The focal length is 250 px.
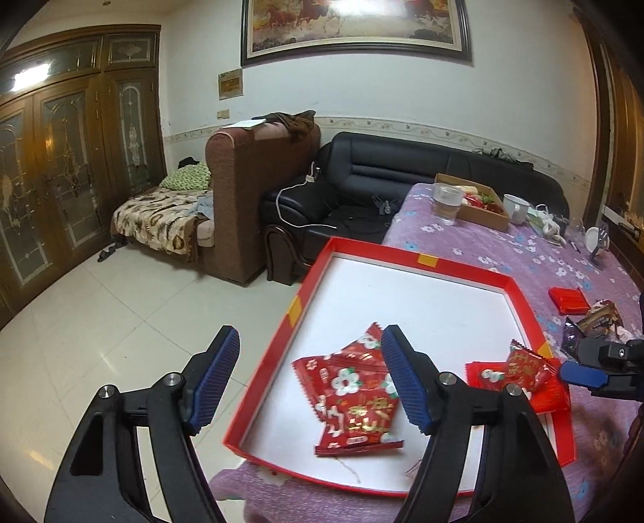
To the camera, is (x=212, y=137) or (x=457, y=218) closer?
(x=457, y=218)

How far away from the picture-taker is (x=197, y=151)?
239.3 centimetres

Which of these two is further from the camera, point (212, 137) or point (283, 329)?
point (212, 137)

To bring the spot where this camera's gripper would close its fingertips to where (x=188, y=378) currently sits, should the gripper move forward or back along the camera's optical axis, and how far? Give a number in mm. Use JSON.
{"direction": "back", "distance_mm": 57}

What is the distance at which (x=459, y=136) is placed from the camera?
1.355 metres

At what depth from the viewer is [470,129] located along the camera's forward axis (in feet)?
4.260

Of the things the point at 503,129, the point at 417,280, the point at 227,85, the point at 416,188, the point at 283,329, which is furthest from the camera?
the point at 227,85

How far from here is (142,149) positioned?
2.195 meters

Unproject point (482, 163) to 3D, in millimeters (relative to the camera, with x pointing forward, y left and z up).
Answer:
(1228, -1123, 649)

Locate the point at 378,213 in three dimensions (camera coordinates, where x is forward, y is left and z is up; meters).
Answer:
(1.459, -0.420, 0.306)

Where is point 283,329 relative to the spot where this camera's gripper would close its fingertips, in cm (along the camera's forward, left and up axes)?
(5.5, 2.0, -1.6)

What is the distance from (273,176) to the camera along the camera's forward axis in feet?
4.440

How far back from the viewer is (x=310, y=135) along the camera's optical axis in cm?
155.0

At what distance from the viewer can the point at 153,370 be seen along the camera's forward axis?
3.107ft

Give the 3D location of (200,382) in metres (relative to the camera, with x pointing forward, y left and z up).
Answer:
(0.072, 0.037, -0.040)

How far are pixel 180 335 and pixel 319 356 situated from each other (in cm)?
124.1

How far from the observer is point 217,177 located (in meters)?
1.143

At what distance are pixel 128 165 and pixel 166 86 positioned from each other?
1.094 m

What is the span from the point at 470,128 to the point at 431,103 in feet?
1.096

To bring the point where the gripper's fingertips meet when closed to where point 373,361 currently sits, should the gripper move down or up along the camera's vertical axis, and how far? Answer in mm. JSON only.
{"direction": "down", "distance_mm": 32}

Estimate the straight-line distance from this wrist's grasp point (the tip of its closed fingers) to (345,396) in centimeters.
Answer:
5.7

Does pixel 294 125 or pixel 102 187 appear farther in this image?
pixel 102 187

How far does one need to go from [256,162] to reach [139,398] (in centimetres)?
128.4

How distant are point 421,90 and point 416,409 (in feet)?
6.358

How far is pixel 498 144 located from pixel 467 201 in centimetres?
133.2

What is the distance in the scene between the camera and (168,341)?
43.80 inches

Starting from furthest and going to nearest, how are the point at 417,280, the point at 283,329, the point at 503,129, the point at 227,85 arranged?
the point at 227,85
the point at 503,129
the point at 417,280
the point at 283,329
